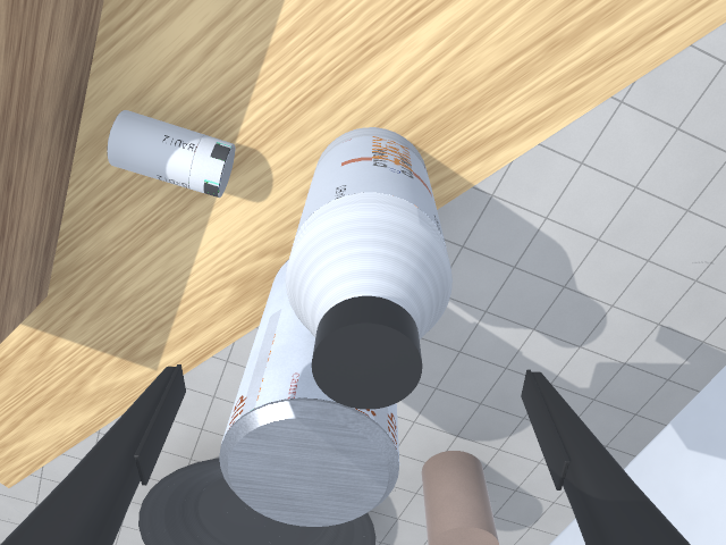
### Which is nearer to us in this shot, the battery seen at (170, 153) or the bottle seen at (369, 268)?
bottle

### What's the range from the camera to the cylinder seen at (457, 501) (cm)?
32.5

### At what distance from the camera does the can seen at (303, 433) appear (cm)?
18.1

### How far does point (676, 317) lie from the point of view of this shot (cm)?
30.1

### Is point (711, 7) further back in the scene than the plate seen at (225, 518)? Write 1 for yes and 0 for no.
0

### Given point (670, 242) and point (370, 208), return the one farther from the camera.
point (670, 242)

